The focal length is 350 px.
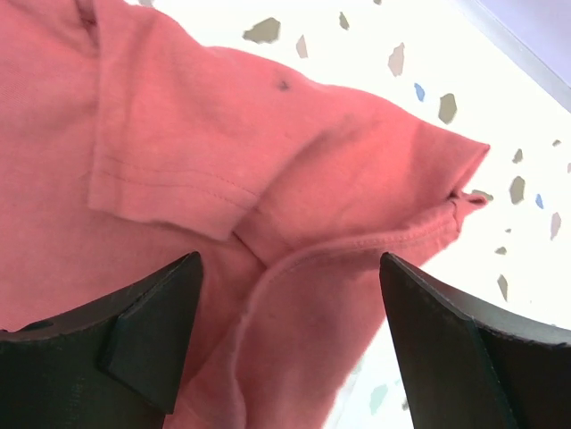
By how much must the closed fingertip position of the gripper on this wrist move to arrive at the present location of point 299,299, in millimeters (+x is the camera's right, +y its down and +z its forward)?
(4, 18, 9)

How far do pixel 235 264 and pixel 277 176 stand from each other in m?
0.04

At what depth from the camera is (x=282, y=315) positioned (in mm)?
157

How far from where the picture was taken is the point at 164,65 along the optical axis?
136 millimetres

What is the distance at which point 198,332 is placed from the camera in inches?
5.90

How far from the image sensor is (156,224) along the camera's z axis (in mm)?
143

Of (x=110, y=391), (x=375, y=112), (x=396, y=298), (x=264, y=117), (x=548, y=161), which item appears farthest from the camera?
(x=548, y=161)

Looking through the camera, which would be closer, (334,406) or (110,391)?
(110,391)

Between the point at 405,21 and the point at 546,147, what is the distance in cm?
12.6

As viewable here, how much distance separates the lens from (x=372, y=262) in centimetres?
16.7

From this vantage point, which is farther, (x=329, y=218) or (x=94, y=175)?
(x=329, y=218)

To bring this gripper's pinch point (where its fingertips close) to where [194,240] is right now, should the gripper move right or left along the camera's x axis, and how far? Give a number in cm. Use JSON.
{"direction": "left", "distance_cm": 4.0}

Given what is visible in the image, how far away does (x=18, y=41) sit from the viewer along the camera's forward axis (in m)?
0.13

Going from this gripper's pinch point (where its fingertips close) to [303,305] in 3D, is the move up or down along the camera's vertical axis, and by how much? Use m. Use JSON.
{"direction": "down", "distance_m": 0.021}

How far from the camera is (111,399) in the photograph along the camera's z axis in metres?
0.08

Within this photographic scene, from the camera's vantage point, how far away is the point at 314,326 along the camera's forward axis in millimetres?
160

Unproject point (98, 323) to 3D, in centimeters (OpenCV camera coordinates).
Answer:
(-4.2, 2.2, 7.5)

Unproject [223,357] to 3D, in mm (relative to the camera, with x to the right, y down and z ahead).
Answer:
(-29, 58, 148)

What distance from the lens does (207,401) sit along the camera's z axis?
0.472 feet

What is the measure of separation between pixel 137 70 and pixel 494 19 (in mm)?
209

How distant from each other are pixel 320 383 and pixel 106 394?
0.11m

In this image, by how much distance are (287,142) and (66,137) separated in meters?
0.09

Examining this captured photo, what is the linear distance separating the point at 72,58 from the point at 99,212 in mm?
59

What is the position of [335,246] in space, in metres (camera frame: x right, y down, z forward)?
(0.020, 0.012, 0.160)

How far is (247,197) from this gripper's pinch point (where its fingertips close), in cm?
3.3

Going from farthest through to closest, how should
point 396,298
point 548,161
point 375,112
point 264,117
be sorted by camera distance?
point 548,161
point 375,112
point 264,117
point 396,298

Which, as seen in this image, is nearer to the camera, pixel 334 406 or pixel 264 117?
pixel 264 117
